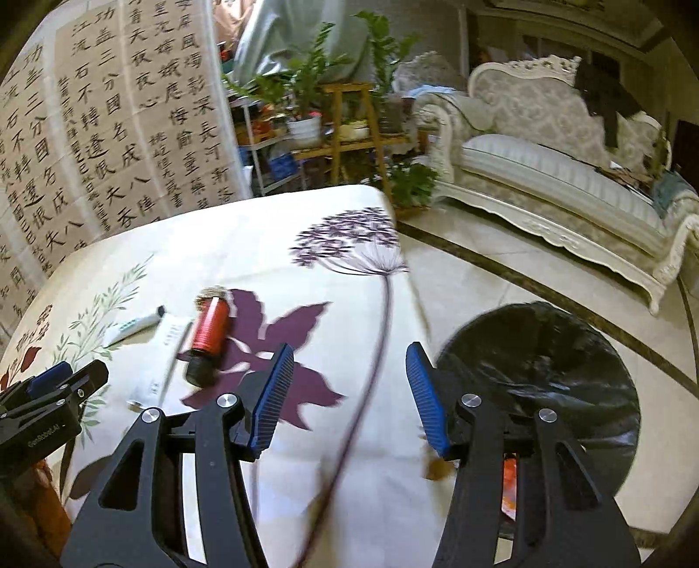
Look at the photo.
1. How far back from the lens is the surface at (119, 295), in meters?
0.244 m.
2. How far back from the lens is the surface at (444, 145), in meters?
1.289 m.
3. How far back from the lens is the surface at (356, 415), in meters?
0.139 m.
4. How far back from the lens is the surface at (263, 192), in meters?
1.277 m.
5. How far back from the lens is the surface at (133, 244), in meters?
0.341 m.
